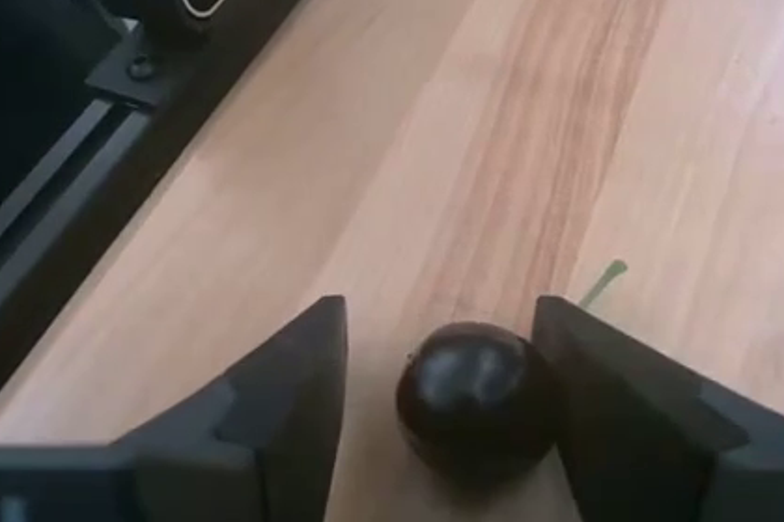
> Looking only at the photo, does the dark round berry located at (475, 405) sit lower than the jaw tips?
Yes.
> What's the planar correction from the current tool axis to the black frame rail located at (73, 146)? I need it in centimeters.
8 cm to the left and 3 cm up.
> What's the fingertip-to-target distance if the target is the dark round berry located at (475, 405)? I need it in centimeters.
2 cm.
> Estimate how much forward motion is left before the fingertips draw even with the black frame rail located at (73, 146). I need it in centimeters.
3 cm.
